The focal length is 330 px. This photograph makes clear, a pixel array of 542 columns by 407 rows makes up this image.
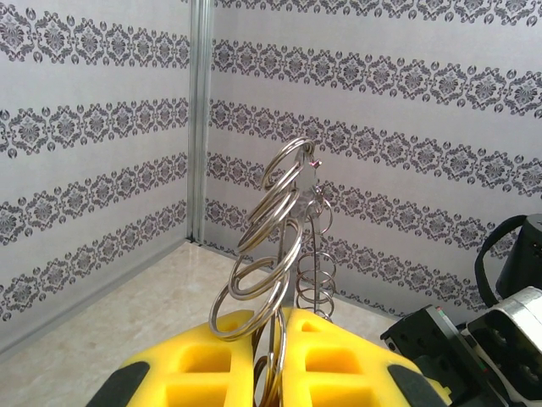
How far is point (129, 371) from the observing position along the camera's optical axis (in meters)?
0.061

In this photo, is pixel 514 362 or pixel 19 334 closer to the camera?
pixel 514 362

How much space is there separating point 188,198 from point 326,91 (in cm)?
46.5

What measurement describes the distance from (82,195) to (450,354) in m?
0.631

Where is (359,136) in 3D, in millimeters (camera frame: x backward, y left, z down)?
(-695, -196, -146)

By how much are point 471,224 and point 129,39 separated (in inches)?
29.50

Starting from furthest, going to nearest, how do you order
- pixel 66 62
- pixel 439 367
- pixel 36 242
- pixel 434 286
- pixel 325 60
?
pixel 434 286 → pixel 325 60 → pixel 36 242 → pixel 66 62 → pixel 439 367

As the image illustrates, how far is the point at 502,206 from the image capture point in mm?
620

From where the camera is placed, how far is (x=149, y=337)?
1.950ft

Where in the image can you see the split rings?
(271, 229)

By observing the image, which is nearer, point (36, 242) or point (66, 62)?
point (66, 62)

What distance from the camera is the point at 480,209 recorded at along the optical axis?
638mm

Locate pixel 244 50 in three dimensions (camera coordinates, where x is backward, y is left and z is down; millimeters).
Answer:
(-744, 47, -349)

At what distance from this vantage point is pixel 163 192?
82.9cm

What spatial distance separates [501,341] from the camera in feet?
0.546

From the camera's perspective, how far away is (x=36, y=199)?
1.788 feet

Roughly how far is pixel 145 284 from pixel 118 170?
0.251m

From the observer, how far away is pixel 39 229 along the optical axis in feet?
1.845
